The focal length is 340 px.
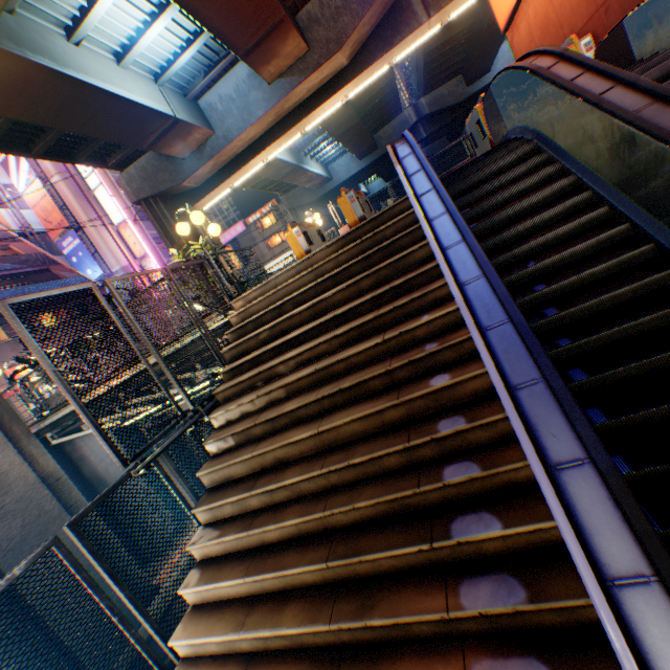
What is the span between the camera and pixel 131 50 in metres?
11.1

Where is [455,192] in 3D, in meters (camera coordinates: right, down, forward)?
(1.98, -2.33, 5.47)

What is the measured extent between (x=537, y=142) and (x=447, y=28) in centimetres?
2502

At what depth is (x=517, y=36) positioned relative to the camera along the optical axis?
9.63 metres

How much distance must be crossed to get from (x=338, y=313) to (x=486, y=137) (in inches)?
236

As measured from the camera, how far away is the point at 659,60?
4648 mm

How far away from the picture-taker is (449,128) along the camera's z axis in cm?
4659

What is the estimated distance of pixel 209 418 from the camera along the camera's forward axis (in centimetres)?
517

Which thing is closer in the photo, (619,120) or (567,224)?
(619,120)

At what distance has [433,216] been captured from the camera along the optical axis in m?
3.84

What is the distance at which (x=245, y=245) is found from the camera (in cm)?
5347

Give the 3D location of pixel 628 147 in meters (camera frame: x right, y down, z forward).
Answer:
(2.77, -1.77, 3.16)

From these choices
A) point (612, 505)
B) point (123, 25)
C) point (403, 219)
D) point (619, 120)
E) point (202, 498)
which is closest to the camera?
point (612, 505)

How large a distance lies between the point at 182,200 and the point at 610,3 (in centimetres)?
1843

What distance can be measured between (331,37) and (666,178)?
15029mm

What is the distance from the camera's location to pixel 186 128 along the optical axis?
14203 millimetres

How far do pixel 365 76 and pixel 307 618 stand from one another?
18.7 m

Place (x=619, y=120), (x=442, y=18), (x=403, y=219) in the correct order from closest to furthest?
(x=619, y=120), (x=403, y=219), (x=442, y=18)

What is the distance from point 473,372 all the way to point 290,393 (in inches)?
98.1

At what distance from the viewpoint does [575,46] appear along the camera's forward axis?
668 centimetres

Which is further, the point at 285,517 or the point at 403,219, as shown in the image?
the point at 403,219

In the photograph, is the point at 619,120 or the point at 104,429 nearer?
the point at 619,120

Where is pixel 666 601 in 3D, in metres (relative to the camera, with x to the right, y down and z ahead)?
(1.51, 1.22, 1.53)
